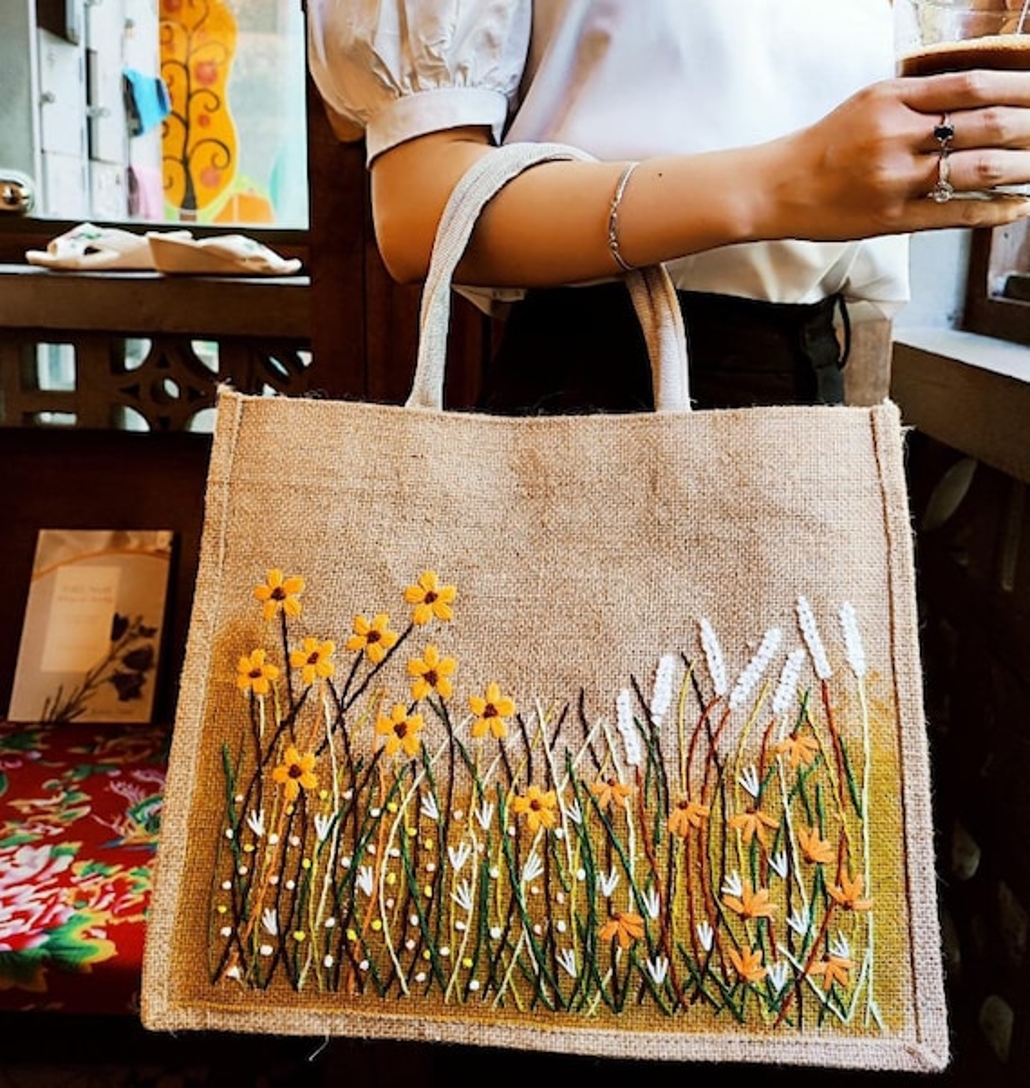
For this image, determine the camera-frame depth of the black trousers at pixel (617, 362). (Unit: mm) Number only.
1101
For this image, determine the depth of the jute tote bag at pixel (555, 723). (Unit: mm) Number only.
980
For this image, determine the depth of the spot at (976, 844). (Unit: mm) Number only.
1390
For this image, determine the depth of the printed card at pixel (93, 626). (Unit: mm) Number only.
1752
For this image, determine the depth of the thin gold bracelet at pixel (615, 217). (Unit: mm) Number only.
1000
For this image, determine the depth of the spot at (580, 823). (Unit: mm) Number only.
974
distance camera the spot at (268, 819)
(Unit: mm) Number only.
991
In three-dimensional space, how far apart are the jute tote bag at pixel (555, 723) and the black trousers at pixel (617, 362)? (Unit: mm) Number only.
247
